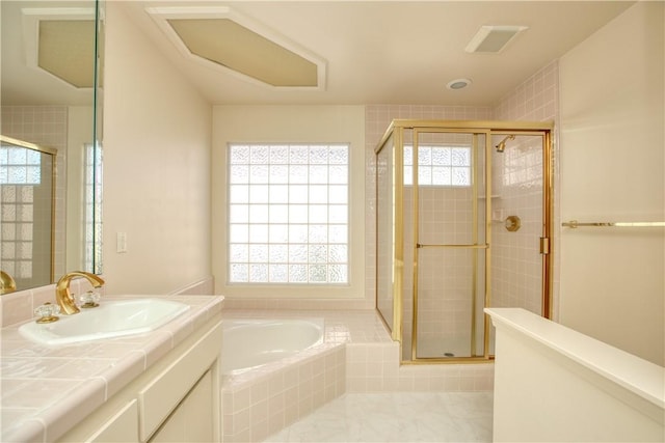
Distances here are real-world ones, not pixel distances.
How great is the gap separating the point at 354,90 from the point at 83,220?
215cm

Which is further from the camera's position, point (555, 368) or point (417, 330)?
point (417, 330)

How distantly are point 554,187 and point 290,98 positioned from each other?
2.23 meters

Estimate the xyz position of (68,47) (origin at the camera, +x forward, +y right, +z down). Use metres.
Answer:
(1.28, -1.11, -0.73)

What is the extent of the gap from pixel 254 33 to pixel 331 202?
1.61 meters

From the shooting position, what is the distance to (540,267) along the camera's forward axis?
87.9 inches

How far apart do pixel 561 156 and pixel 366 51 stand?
151cm

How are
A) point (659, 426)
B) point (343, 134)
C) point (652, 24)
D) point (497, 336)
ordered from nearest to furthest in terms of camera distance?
1. point (659, 426)
2. point (497, 336)
3. point (652, 24)
4. point (343, 134)

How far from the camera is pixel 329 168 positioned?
10.0ft

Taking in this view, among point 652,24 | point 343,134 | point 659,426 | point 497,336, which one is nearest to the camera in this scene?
point 659,426

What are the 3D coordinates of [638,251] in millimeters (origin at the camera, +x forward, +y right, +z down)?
(1573, 1574, 155)

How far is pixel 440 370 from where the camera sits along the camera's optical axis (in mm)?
2127

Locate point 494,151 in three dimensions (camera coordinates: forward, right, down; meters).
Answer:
(2.22, 1.17, -0.51)

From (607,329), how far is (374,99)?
2371 mm

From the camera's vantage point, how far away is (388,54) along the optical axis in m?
2.06

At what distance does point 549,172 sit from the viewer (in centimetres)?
217

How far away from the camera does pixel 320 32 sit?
71.5 inches

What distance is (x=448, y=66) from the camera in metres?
2.22

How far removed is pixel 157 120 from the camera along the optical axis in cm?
197

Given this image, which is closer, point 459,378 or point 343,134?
point 459,378

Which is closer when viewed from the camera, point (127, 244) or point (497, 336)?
point (497, 336)

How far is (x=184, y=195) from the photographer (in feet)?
7.83

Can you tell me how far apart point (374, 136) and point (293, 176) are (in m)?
0.89
